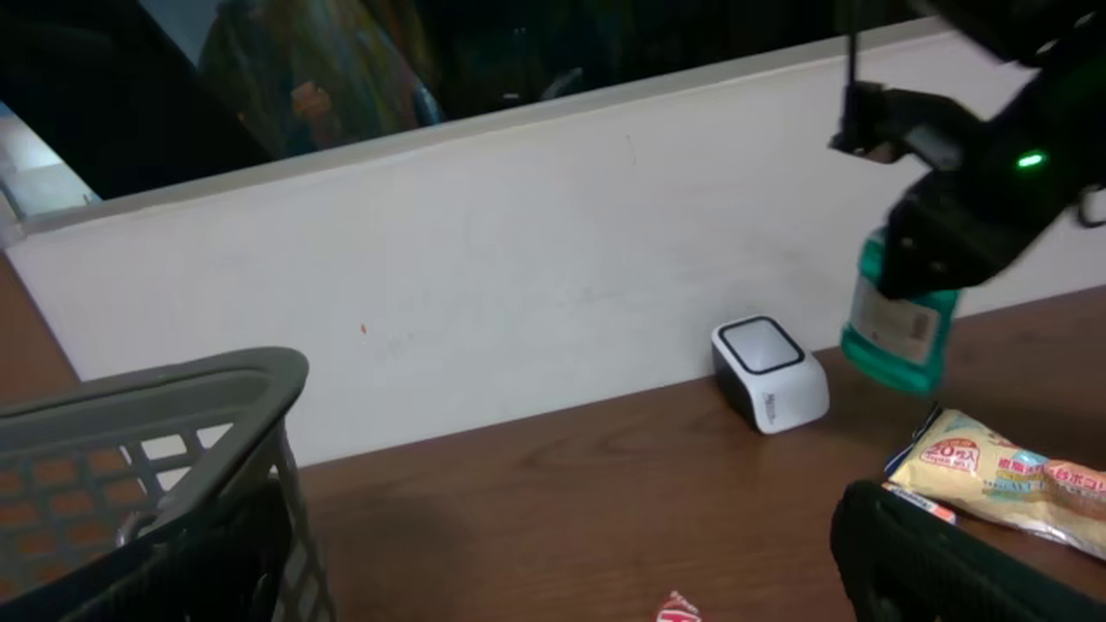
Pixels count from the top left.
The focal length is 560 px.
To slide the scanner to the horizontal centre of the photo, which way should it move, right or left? Left
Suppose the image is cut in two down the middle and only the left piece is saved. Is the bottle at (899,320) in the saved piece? No
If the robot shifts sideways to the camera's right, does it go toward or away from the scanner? Toward
